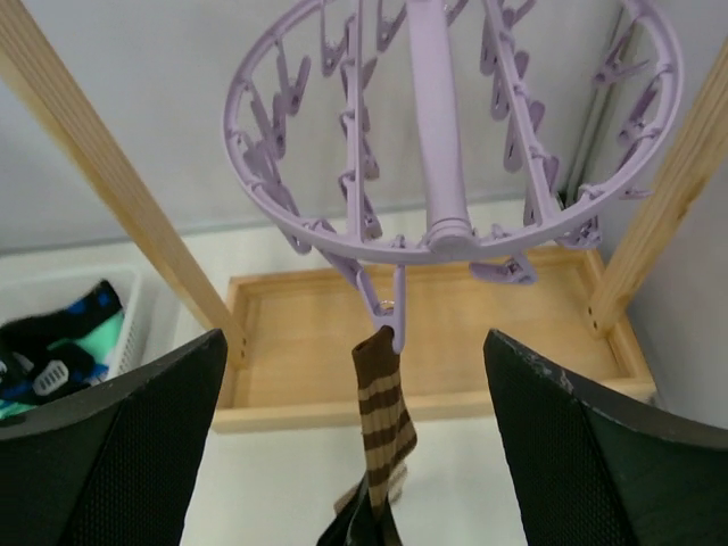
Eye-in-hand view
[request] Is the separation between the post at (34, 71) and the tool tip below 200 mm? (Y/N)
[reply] N.
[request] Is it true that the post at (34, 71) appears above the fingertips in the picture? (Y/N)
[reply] Y.
